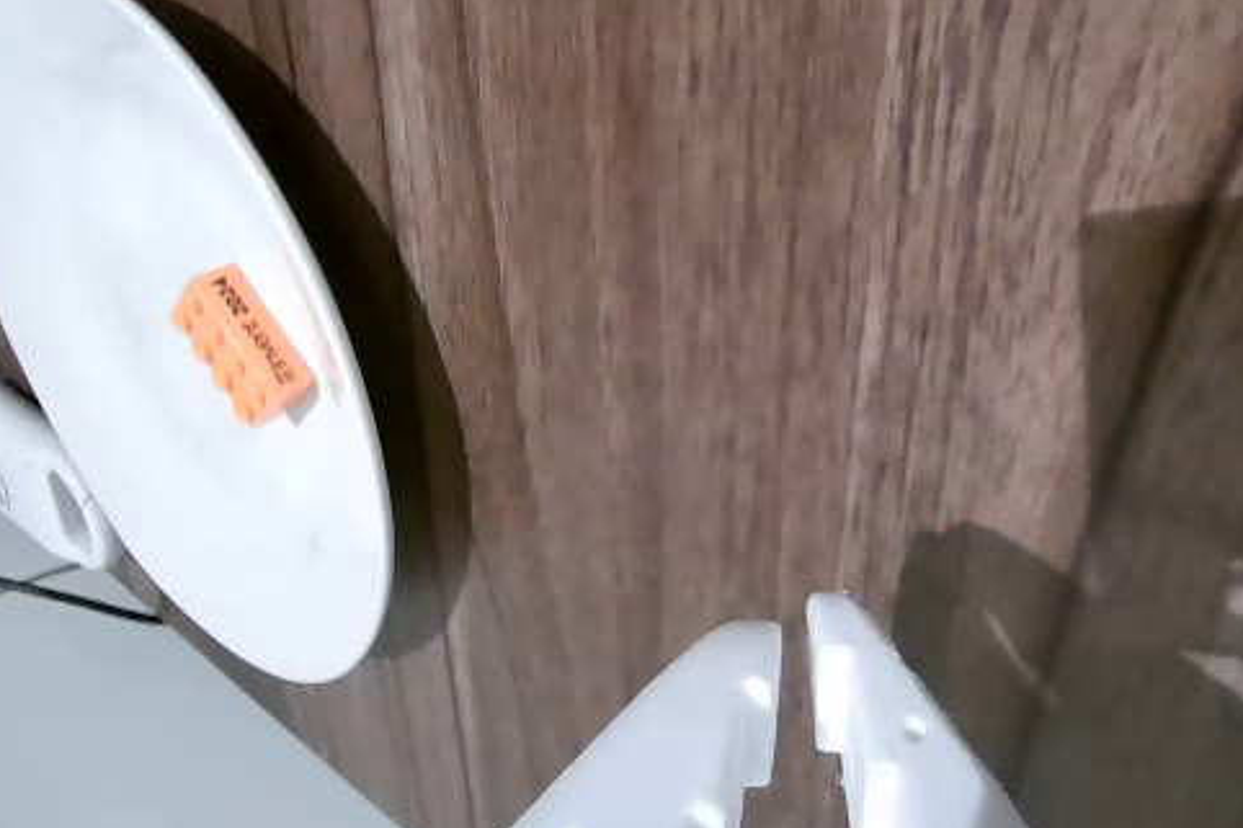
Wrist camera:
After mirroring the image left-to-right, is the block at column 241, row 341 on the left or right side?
right
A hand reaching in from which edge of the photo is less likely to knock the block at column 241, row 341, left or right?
right
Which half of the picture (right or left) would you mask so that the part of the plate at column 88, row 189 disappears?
left
